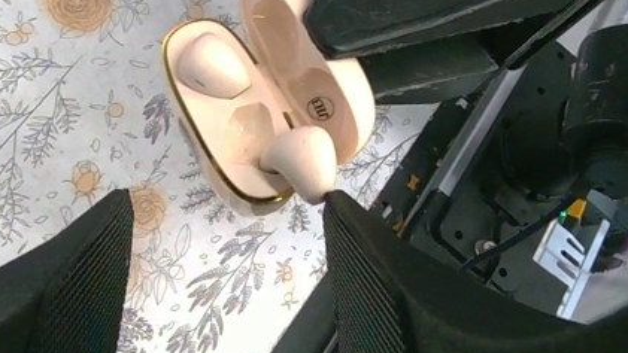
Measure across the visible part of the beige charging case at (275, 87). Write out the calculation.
Actual span ≈ 3.7 cm
Edge pixels: (192, 140), (323, 57)
Apparent span = √((323 - 192)² + (140 - 57)²) = 155 px
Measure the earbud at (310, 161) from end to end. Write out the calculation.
Actual span ≈ 1.7 cm
Edge pixels: (276, 136), (334, 179)
Apparent span = √((334 - 276)² + (179 - 136)²) = 72 px
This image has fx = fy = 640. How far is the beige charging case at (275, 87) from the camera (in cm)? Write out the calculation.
Depth = focal length × actual span / apparent span = 640 × 3.7 / 155 = 15.3 cm
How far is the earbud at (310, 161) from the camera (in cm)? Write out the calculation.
Depth = focal length × actual span / apparent span = 640 × 1.7 / 72 = 15.1 cm
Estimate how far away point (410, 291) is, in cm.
8.5
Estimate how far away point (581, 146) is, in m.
0.370
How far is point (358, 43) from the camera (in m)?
0.150
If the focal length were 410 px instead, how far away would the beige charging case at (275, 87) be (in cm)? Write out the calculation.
Depth = focal length × actual span / apparent span = 410 × 3.7 / 155 = 9.8 cm
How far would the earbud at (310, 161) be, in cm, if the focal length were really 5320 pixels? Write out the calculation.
Depth = focal length × actual span / apparent span = 5320 × 1.7 / 72 = 125.6 cm
